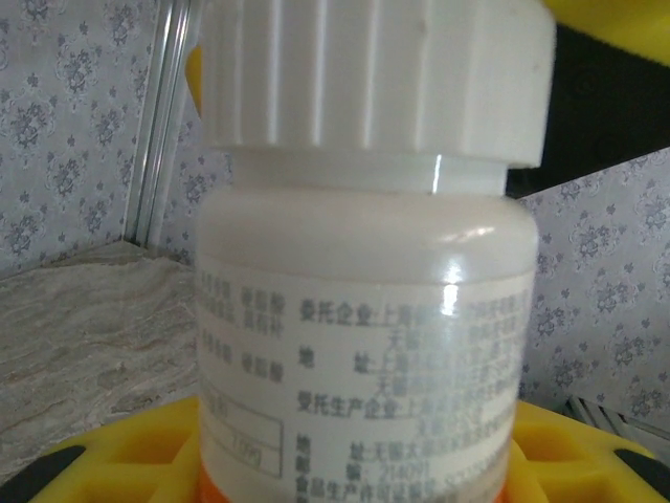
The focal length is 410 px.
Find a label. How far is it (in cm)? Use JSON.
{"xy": [348, 392], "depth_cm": 4.9}
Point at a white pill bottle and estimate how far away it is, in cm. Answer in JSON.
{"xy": [366, 259], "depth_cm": 4.7}
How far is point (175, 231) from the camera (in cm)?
68.8
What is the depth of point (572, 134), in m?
0.094
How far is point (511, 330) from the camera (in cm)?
5.6
